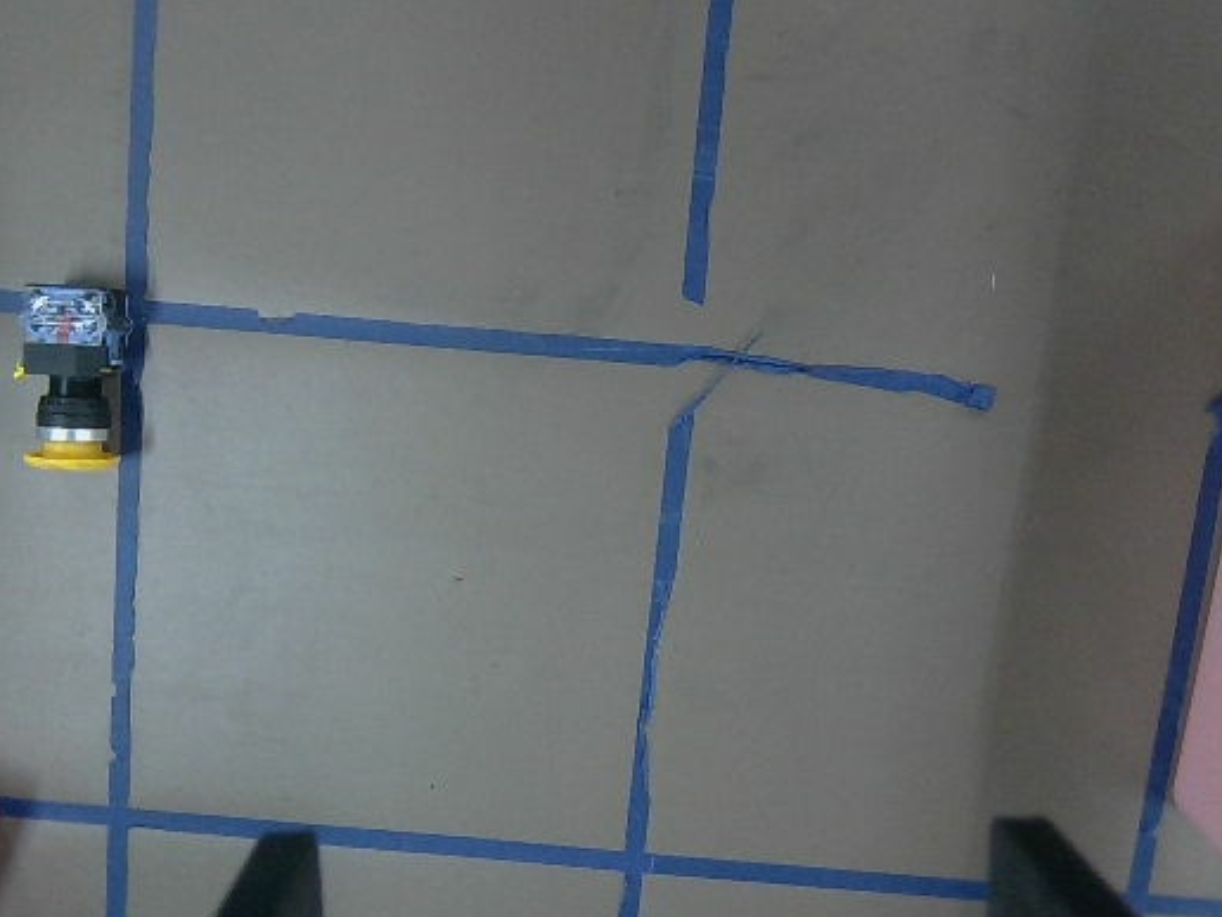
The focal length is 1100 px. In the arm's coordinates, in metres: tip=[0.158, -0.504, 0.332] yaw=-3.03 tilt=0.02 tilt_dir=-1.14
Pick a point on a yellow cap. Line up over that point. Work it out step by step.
Yellow cap: at (58, 456)
Going straight down, the gripper lands at: (605, 523)
Error right in the image ~ -0.229 m
Error up in the image ~ 0.039 m
Image right, in the arm's axes = (cos(yaw), sin(yaw)) = (cos(-3.03), sin(-3.03)) = (-0.994, -0.111)
Image up, in the arm's axes = (-sin(yaw), cos(yaw)) = (0.111, -0.994)
Move = error right * image right + error up * image up = -0.229 * (-0.994, -0.111) + 0.039 * (0.111, -0.994) = (0.232, -0.013) m
Target = tip + move = (0.158, -0.504) + (0.232, -0.013) = (0.390, -0.517) m
Length of the move = sqrt(0.232**2 + (-0.013)**2) = 0.232 m
Lined up before moving (within 0.02 m)? 0.232 >= 0.02, so no
